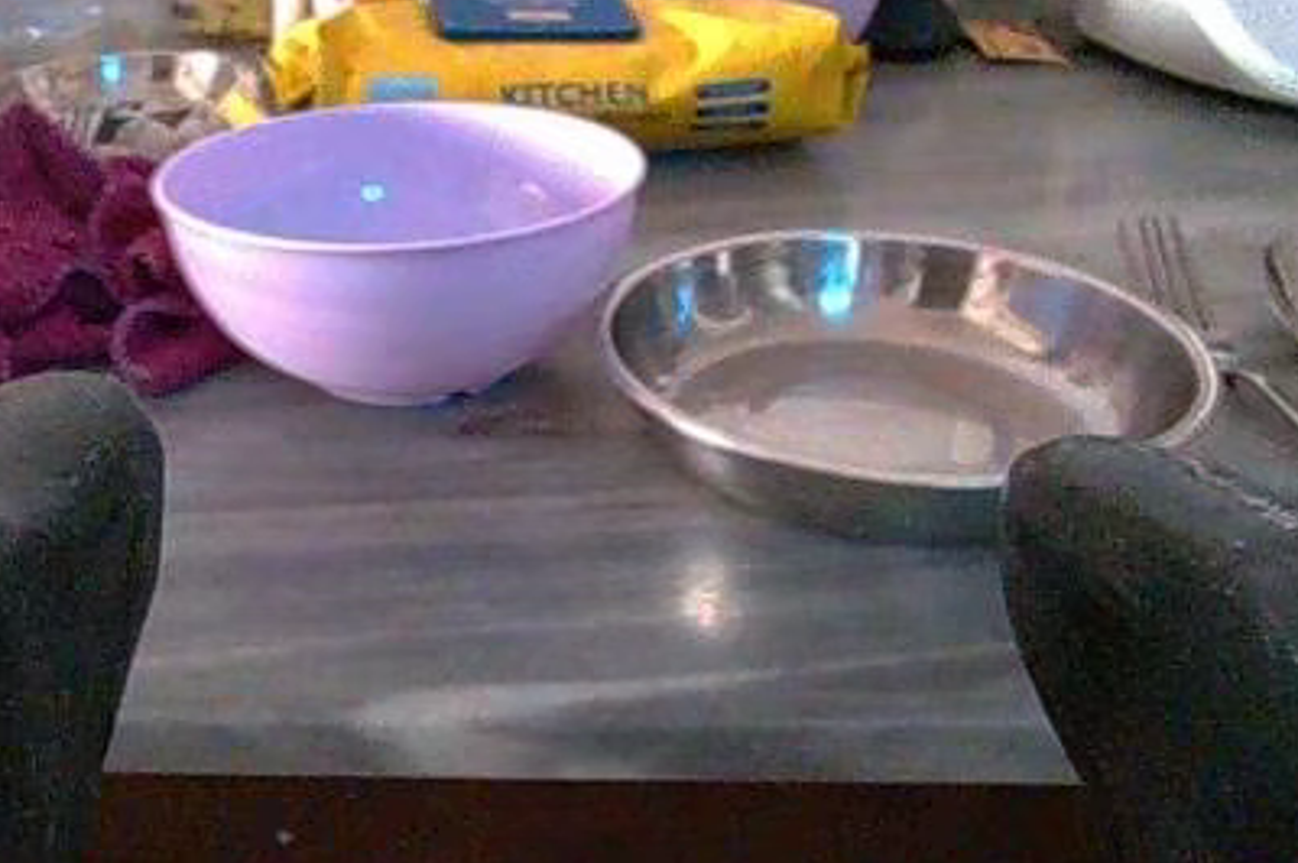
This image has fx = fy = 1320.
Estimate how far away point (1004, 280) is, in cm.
38.4
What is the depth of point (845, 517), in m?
0.306
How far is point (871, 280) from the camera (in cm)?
39.6
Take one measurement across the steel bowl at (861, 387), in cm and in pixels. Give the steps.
Actual size ~ 14.4 cm
Edge pixels: (618, 387), (1218, 387)
Size in pixels = 1218 - 618 = 600 px
